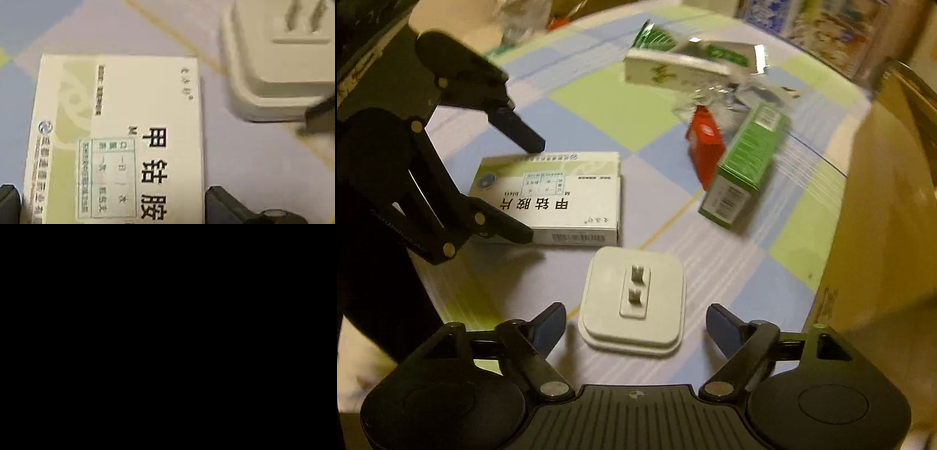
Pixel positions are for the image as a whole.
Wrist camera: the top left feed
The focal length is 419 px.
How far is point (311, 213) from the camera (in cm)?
17.4
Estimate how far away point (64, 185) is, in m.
0.16
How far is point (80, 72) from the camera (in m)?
0.19
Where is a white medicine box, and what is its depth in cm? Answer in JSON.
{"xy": [115, 177], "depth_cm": 16.2}
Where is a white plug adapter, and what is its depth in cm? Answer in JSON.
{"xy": [286, 54], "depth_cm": 18.0}
